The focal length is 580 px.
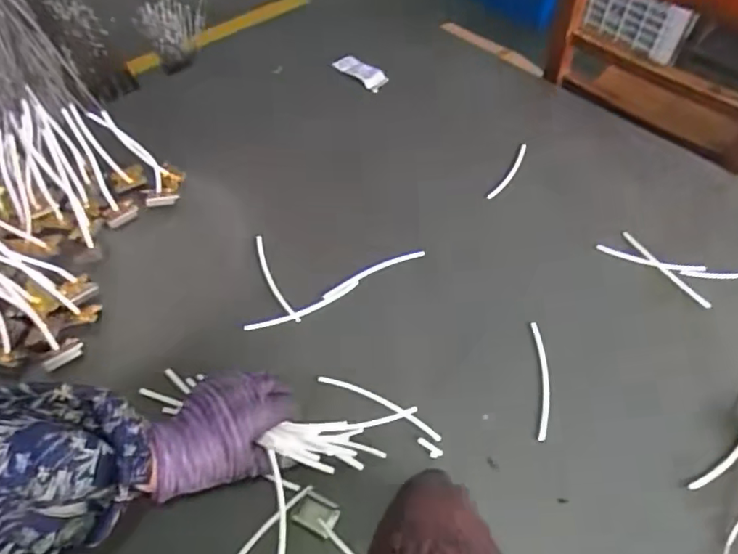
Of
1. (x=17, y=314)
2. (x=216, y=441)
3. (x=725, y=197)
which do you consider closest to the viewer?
(x=216, y=441)

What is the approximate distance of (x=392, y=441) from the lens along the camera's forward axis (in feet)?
1.72

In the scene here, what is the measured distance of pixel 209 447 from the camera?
0.48 m

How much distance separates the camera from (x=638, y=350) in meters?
0.59

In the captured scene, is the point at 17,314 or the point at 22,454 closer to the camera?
the point at 22,454

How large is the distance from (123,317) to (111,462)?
10.02 inches

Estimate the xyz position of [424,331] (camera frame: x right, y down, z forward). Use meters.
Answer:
(0.063, 0.059, 0.644)

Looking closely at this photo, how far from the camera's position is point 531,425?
0.55 m

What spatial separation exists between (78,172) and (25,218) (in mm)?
73

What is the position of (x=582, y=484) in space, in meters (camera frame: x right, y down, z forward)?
(0.191, 0.184, 0.519)

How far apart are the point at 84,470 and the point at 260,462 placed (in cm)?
13.0

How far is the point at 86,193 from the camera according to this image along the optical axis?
0.69m

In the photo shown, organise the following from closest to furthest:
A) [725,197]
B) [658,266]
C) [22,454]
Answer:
[22,454] → [658,266] → [725,197]

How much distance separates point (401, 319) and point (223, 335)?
7.94 inches

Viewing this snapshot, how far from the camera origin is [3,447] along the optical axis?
0.37 m

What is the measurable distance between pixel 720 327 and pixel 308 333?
1.495 feet

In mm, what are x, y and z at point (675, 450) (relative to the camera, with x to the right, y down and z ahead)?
(289, 162, 540)

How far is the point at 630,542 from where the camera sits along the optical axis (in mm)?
491

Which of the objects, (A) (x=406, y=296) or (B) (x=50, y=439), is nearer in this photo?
(B) (x=50, y=439)

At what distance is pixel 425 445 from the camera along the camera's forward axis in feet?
1.75

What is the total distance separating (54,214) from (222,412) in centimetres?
34.7

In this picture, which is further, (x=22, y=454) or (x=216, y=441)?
(x=216, y=441)

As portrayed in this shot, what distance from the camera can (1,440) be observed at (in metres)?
0.37
